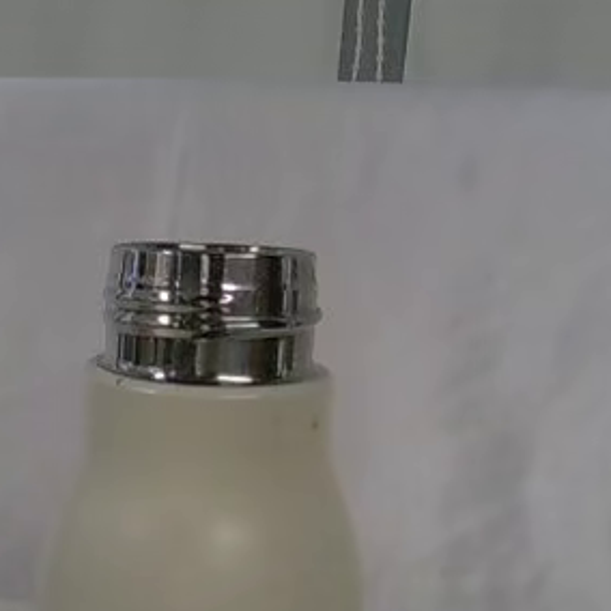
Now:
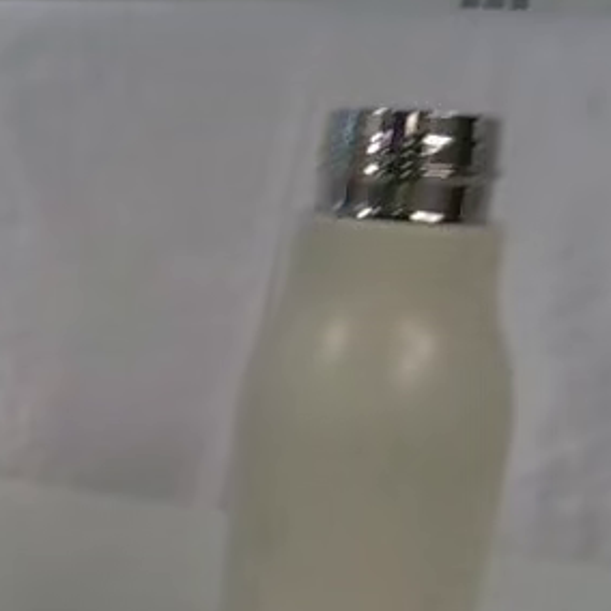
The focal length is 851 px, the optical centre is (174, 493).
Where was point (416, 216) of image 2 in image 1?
[221, 377]
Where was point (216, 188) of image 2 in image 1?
[88, 271]
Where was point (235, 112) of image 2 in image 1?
[104, 194]
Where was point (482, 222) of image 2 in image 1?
[304, 375]
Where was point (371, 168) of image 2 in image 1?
[162, 321]
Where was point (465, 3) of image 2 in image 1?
[340, 72]
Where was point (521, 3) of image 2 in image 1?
[394, 75]
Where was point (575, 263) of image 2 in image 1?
[459, 338]
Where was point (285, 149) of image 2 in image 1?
[157, 230]
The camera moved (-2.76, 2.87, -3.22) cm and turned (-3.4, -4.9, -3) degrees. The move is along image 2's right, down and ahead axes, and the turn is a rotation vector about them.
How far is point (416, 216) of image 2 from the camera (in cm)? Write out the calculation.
In image 1: (221, 377)
Lens distortion: small
With the camera's turn undone = (221, 377) rotated by (3.4, 4.9, 3) degrees = (303, 328)
Parallax in x = 303 - 416 = -113 px
Pixels from centre = 303 - 174 = 129 px
Depth = (focal length * move right - pixels from centre * move ahead) / parallax = (851 * (-2.76) - 129 * (-3.22)) / (-113) = (-2348.76 - (-415.38)) / (-113) = -1933.38 / (-113) = 17.1 cm
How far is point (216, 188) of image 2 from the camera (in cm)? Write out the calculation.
In image 1: (88, 271)
Lens distortion: small
With the camera's turn undone = (88, 271) rotated by (3.4, 4.9, 3) degrees = (173, 215)
Parallax in x = 173 - 216 = -43 px
Pixels from centre = 173 - 174 = -1 px
Depth = (focal length * move right - pixels from centre * move ahead) / parallax = (851 * (-2.76) - (-1) * (-3.22)) / (-43) = (-2348.76 - 3.22) / (-43) = -2351.98 / (-43) = 54.7 cm
